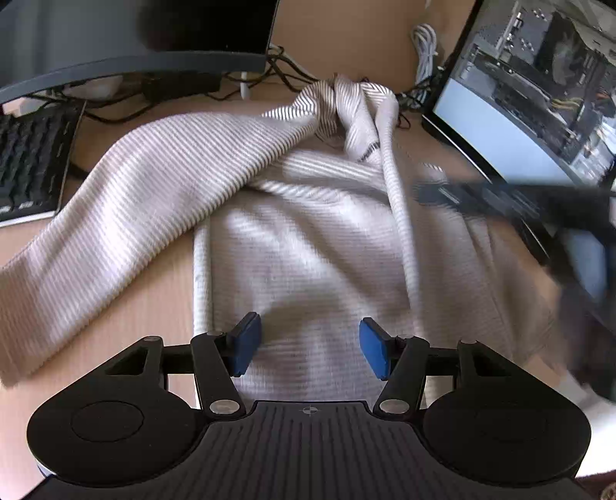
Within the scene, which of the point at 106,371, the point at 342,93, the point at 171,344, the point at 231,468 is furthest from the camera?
the point at 342,93

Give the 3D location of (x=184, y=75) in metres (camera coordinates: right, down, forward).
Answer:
(-0.177, -0.252, 0.317)

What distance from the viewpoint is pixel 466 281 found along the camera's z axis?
21.8cm

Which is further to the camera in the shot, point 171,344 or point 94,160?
point 94,160

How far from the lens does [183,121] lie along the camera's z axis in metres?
0.207

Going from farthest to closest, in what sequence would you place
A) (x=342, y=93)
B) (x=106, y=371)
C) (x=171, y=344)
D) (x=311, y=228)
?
1. (x=342, y=93)
2. (x=311, y=228)
3. (x=171, y=344)
4. (x=106, y=371)

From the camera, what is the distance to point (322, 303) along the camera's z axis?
7.17 inches

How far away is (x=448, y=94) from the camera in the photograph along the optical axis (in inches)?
16.83

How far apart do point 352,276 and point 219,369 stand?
135mm

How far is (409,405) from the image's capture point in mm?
61

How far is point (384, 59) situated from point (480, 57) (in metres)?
0.191

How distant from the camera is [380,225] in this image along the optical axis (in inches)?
9.09

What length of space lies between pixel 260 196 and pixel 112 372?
18.2cm

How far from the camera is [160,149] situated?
0.642 ft

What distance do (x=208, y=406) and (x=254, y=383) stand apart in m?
0.089

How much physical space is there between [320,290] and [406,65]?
0.512m

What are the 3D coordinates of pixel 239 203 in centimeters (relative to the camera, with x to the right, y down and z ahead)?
(-5.6, -4.1, 21.9)

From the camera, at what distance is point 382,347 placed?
107 millimetres

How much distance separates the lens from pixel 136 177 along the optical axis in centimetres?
18.5

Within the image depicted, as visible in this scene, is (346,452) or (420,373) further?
(420,373)

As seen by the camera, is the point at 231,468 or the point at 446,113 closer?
the point at 231,468

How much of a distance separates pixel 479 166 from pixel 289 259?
380 millimetres

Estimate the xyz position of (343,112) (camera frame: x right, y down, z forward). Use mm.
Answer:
(36, -157, 289)
